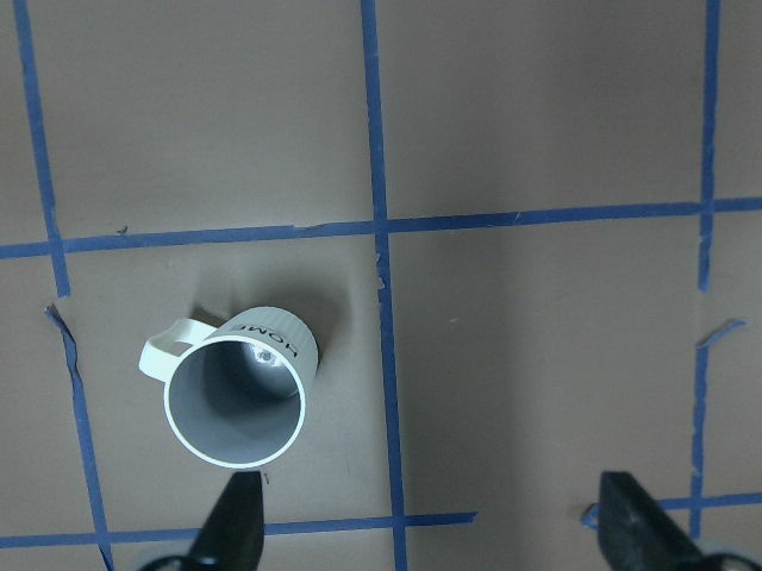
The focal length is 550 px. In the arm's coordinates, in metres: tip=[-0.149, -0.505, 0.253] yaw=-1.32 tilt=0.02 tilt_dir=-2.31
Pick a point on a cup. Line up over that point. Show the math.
Cup: pixel (236, 387)
Going straight down, the gripper lands at: (399, 319)
Offset right in the image ≈ -0.124 m
Offset up in the image ≈ -0.049 m
Image right, in the arm's axes = (cos(yaw), sin(yaw)) = (cos(-1.32), sin(-1.32)) = (0.248, -0.969)
Image up, in the arm's axes = (-sin(yaw), cos(yaw)) = (0.969, 0.248)
Move = offset right × image right + offset up × image up = -0.124 × (0.248, -0.969) + (-0.049) × (0.969, 0.248) = (-0.078, 0.108) m
Target = tip + move = (-0.149, -0.505) + (-0.078, 0.108) = (-0.227, -0.397) m
Length of the move = √((-0.078)² + 0.108²) = 0.133 m
Lined up before moving (within 0.02 m)? 0.133 ≥ 0.02, so no
